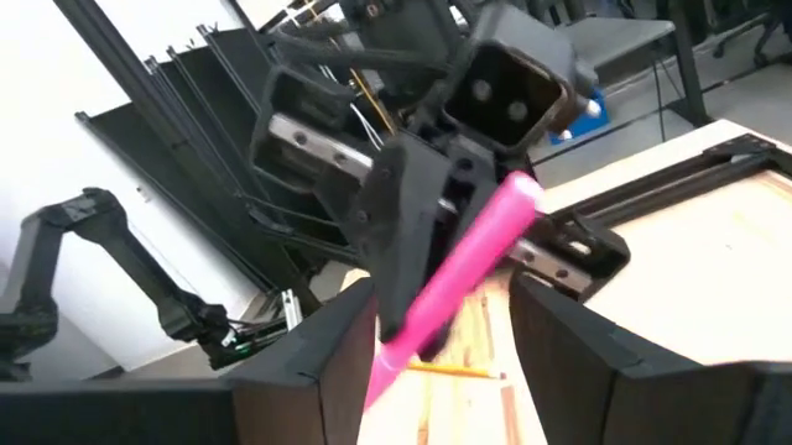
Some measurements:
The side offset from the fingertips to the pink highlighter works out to 1.7 cm right.
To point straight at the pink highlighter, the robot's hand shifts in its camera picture up.
